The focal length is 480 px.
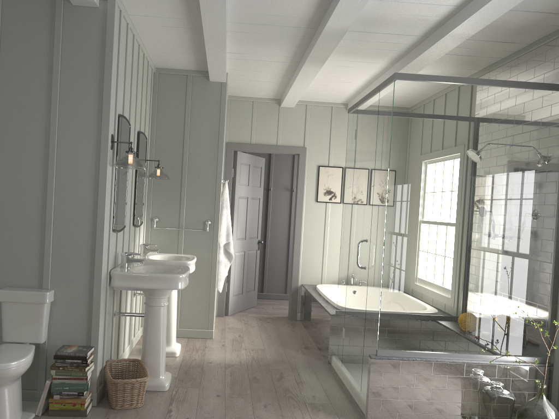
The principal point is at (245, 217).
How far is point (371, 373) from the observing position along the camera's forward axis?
3219 mm

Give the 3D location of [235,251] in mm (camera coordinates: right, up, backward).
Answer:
(-131, -447, -6210)

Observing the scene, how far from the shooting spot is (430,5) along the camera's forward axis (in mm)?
3114

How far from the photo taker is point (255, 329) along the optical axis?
5573mm

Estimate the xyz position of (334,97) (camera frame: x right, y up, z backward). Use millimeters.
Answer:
(1075, 1441, -5806)

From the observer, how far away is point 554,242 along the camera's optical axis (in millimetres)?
3292

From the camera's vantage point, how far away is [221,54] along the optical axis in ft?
13.4

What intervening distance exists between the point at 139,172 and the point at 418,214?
7.99 ft

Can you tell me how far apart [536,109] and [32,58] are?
11.2ft

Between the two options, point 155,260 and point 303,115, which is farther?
point 303,115

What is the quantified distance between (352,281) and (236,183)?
255cm

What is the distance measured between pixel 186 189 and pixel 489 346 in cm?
310

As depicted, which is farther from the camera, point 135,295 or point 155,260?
point 135,295

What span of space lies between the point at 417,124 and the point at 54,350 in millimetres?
2880

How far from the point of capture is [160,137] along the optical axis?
5002mm

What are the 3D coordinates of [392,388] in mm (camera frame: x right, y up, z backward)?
(979, -1145, -3228)

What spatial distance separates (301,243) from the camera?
6114mm

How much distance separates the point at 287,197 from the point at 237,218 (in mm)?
1448

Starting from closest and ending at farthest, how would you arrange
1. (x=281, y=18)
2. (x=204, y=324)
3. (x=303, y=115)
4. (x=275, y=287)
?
1. (x=281, y=18)
2. (x=204, y=324)
3. (x=303, y=115)
4. (x=275, y=287)

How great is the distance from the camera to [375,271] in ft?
11.1

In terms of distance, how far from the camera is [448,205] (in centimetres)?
326

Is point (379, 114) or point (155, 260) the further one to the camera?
point (155, 260)

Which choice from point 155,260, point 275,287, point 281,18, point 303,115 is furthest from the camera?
point 275,287
